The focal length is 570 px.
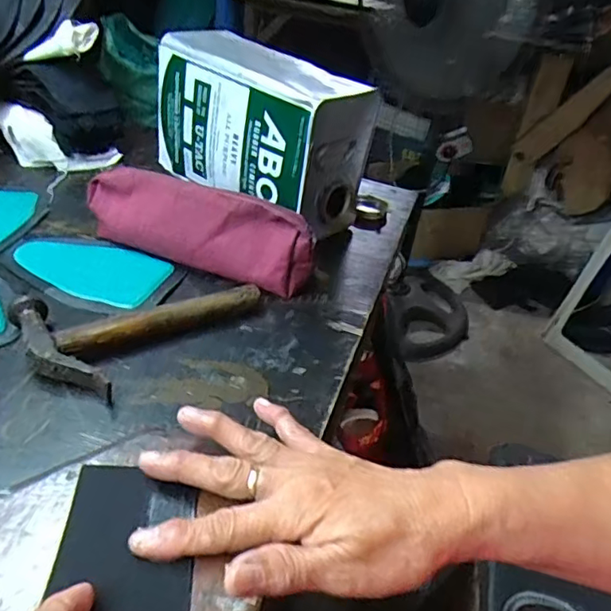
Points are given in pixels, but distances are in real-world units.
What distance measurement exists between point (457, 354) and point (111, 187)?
1.286m

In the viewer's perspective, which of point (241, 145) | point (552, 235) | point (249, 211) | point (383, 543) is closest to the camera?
point (383, 543)

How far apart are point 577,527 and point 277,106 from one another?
42.0 cm

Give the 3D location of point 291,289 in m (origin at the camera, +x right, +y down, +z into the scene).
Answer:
(-0.013, -0.015, 0.521)

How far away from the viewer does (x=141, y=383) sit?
1.341 ft

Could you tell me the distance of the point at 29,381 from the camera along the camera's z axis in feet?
1.305

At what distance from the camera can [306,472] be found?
0.987 ft

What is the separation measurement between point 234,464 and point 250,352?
145 mm

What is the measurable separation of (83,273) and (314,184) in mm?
237

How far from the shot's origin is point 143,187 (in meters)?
0.529

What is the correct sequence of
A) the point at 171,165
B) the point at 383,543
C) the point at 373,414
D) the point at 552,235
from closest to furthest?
the point at 383,543 < the point at 171,165 < the point at 373,414 < the point at 552,235

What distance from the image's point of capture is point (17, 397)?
386 millimetres

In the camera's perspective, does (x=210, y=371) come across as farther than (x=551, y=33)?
No

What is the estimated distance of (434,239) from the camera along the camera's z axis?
6.324 ft

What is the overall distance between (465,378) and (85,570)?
1.382 metres

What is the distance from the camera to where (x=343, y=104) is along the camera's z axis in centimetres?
53.0

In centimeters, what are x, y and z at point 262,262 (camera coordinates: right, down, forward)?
(-3.8, -3.9, 50.8)

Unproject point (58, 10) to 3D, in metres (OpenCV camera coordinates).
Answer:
(-0.291, -0.347, 0.667)

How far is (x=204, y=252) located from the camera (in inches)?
20.38

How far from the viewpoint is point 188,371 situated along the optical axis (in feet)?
1.394

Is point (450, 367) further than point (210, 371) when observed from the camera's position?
Yes

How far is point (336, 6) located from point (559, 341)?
4.110 feet
